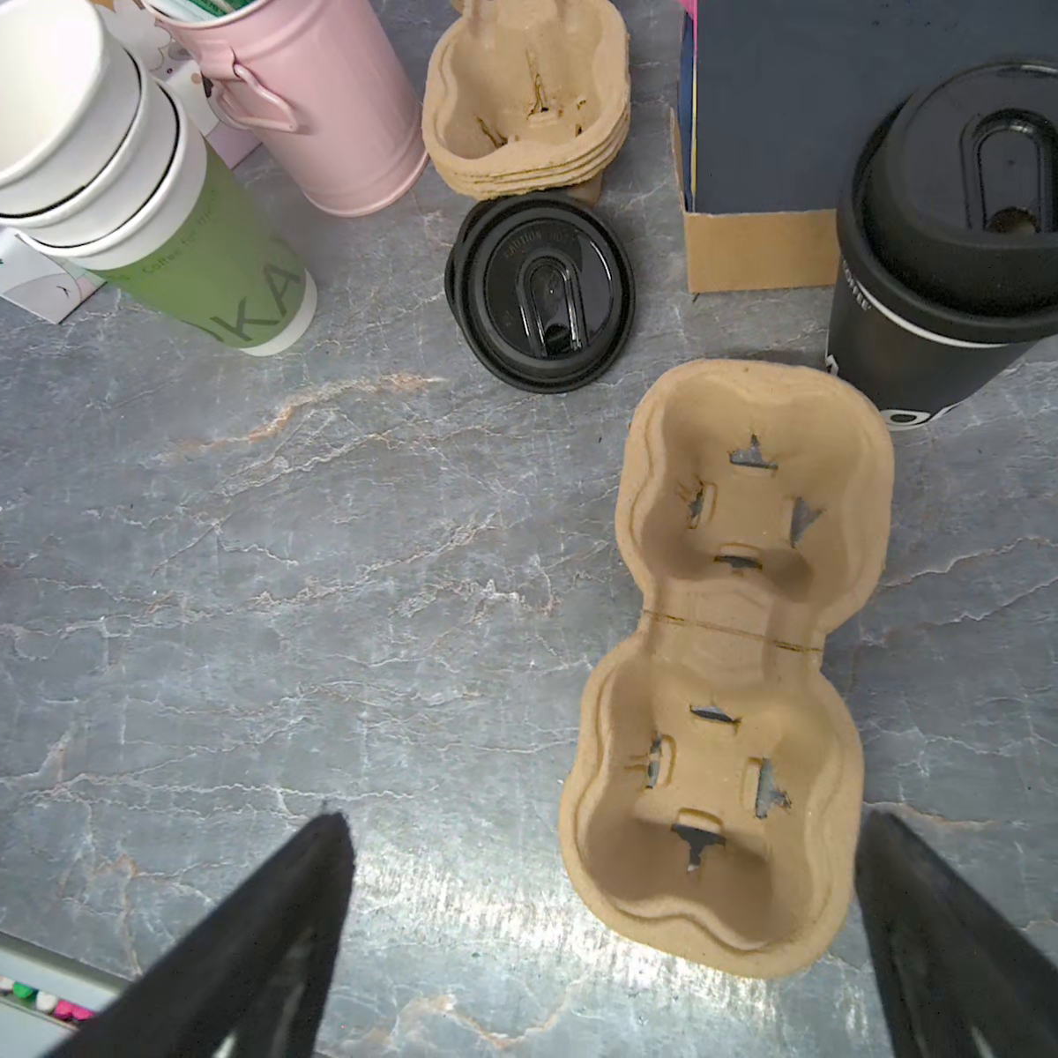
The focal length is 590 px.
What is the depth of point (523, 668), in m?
0.284
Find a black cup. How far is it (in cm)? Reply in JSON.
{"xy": [1001, 204], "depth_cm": 17.2}
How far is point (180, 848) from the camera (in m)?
0.291
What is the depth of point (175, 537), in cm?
33.6
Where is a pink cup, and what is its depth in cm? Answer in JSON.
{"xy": [301, 68], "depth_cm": 28.4}
